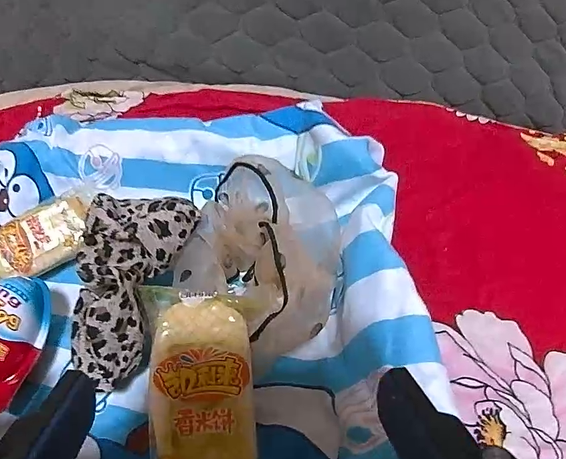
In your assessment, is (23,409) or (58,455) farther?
(23,409)

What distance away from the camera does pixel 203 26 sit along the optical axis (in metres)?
0.45

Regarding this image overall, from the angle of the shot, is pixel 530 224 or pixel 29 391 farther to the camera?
pixel 530 224

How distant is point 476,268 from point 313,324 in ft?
0.39

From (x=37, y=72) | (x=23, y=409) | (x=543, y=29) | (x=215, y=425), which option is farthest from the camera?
(x=37, y=72)

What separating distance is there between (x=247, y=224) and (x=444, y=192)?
0.16 meters

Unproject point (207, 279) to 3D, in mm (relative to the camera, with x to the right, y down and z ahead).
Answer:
(-37, 24, 197)

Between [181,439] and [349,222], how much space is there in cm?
12.6

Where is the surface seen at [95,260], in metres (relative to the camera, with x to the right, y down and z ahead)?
(-0.089, 0.014, 0.181)

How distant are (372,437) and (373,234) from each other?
0.09 meters

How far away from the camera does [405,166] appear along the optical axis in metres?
0.31

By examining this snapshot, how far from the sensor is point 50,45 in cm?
46.2

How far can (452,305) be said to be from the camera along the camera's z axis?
0.21m

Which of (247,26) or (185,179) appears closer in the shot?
(185,179)

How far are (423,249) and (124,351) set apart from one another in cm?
18.2

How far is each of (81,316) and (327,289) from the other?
120 mm

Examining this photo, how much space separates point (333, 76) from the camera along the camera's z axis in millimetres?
473

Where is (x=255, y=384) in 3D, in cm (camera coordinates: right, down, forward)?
(-1.2, 7.3, 18.4)

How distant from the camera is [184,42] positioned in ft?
1.51

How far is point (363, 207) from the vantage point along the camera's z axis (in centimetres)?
20.3

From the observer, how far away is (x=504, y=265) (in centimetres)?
23.4

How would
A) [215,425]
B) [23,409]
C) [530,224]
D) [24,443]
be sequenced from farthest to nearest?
[530,224]
[23,409]
[215,425]
[24,443]

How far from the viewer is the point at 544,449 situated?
147 millimetres
